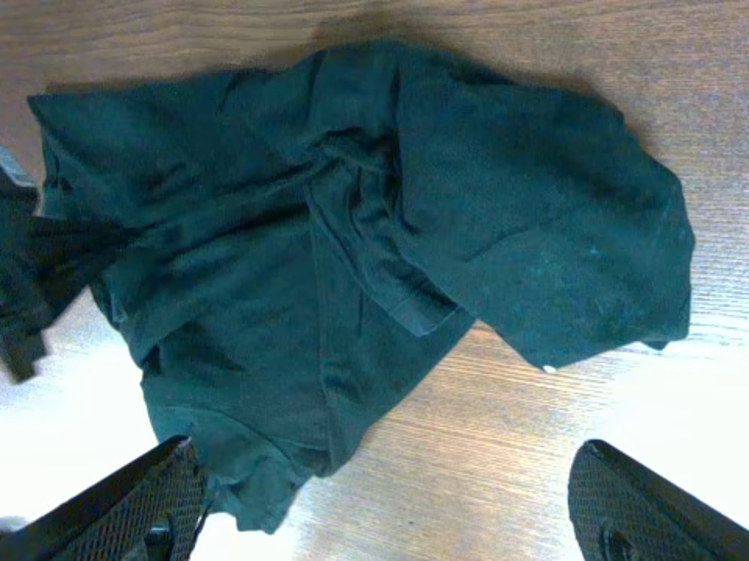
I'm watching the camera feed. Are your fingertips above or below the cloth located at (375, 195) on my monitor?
Below.
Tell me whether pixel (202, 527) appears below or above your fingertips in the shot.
Below.
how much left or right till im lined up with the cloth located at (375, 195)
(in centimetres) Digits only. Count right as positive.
-0.7
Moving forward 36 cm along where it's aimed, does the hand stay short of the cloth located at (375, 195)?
No.
